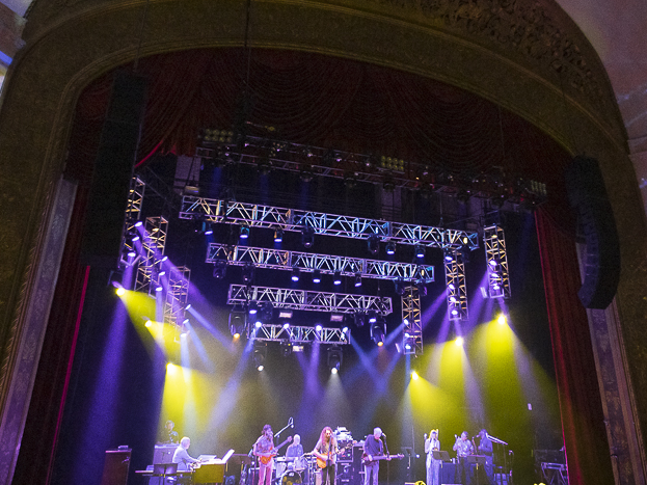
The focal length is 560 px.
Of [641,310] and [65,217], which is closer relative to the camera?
[65,217]

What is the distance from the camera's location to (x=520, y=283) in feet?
45.1

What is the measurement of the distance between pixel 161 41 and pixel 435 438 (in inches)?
417

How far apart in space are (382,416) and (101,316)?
9.13m

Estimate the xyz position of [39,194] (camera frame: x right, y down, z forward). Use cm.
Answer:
(-344, -61, 692)

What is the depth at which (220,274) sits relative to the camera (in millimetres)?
13450

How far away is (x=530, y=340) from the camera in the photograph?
13.7 m

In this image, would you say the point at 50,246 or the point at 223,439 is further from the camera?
the point at 223,439

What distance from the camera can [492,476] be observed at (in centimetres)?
1273

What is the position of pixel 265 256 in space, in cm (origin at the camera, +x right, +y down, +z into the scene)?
(-138, 27, 1369)

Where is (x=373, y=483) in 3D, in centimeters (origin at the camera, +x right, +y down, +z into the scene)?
(118, 543, 1336)

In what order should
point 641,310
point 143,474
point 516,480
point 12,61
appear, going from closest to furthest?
point 12,61 < point 641,310 < point 143,474 < point 516,480

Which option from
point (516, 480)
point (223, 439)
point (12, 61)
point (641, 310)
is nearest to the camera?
point (12, 61)

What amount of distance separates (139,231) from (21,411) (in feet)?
16.4

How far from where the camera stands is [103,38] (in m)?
7.83

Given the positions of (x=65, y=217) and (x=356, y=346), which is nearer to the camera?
(x=65, y=217)

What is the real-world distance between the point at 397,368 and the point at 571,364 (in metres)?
8.21

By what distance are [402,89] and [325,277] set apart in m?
7.18

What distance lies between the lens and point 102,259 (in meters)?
5.56

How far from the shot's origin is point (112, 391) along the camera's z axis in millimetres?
11833

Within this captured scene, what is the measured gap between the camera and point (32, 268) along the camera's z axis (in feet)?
22.3

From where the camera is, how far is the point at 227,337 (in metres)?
16.3

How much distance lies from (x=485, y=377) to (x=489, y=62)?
873 centimetres
